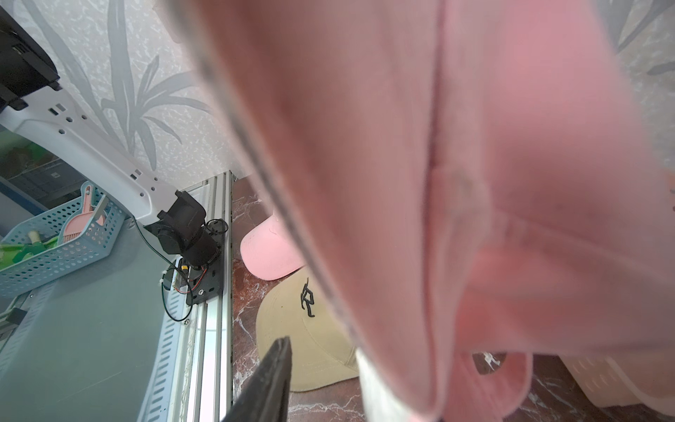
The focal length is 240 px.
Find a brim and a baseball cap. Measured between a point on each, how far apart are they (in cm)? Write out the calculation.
Brim: at (317, 371), depth ≈ 32.6 cm
Baseball cap: at (294, 314), depth ≈ 37.0 cm
Gap across the image ≈ 6.8 cm
Depth gap = 37.0 − 32.6 = 4.4 cm
Total distance = √(gap across the image² + depth gap²) = √(6.8² + 4.4²) = 8.1 cm
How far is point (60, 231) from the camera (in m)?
0.699
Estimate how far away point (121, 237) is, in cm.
66.8
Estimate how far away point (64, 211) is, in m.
0.735
